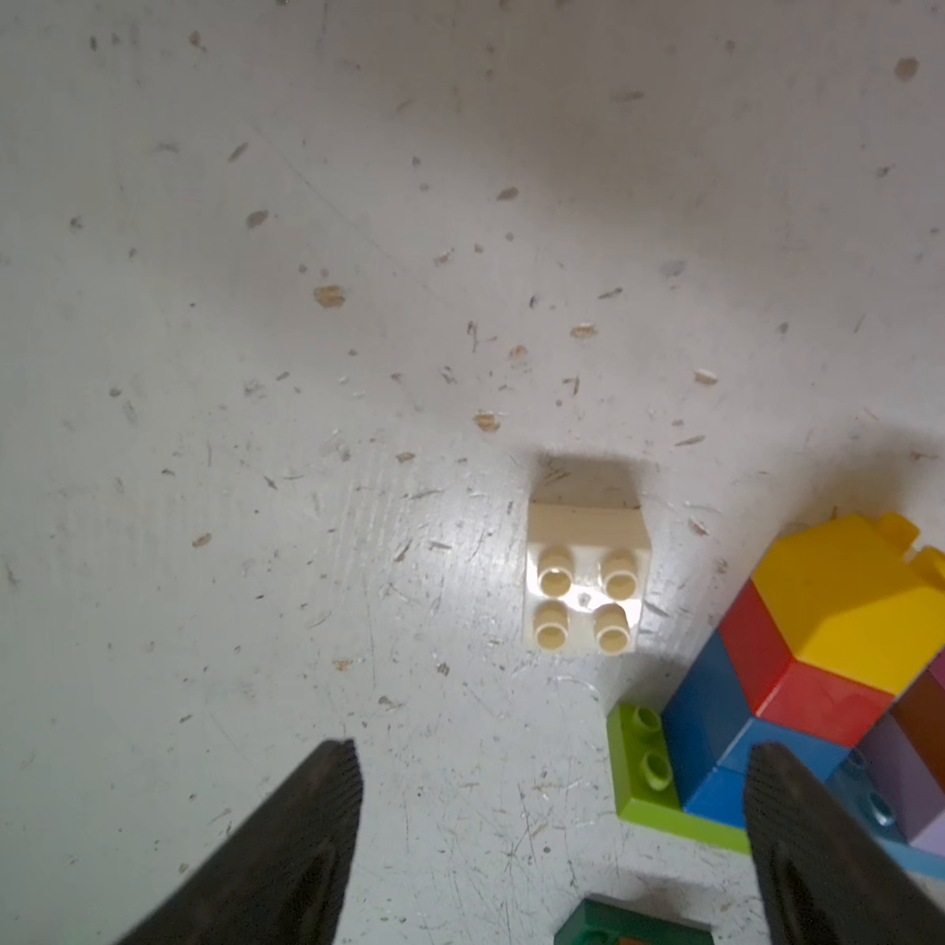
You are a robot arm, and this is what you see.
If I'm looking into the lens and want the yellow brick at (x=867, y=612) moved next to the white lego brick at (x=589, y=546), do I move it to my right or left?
right

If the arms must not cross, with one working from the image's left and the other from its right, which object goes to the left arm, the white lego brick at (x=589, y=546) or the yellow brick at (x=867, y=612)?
the white lego brick

